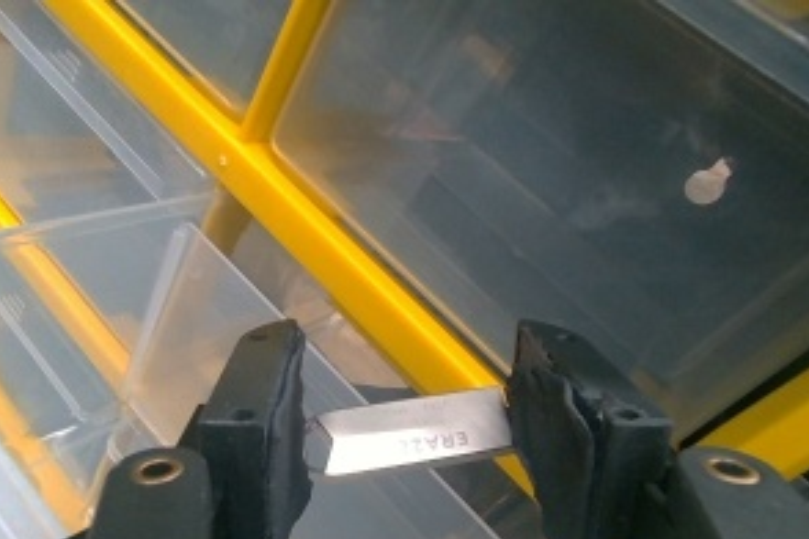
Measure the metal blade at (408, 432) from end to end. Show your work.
Real size ≈ 3.0 cm
Edges: (315, 445), (504, 420)
Size in the image = √((504 - 315)² + (445 - 420)²) = 191 px
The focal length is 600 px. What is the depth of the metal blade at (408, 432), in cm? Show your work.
Distance = focal length × real size / size in the image = 600 × 3.0 / 191 = 9.4 cm
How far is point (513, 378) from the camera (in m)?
0.096
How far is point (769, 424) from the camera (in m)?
0.095
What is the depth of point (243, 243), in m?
0.157
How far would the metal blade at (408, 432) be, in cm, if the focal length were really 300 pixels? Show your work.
Distance = focal length × real size / size in the image = 300 × 3.0 / 191 = 4.7 cm
